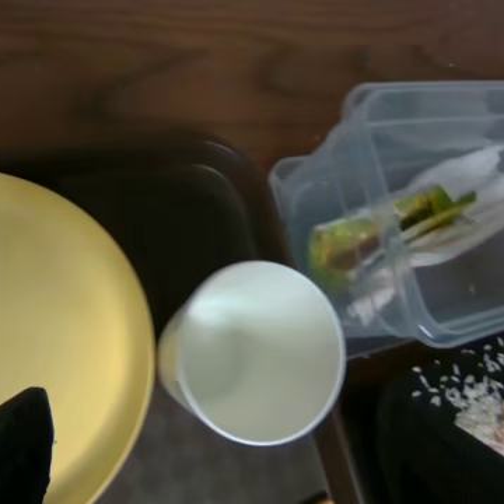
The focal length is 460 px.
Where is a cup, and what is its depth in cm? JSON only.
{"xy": [216, 359], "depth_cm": 26.3}
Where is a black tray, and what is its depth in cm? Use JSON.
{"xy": [172, 191], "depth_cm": 28.6}
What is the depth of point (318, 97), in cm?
34.9
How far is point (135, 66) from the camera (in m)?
0.30
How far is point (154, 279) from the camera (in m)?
0.27
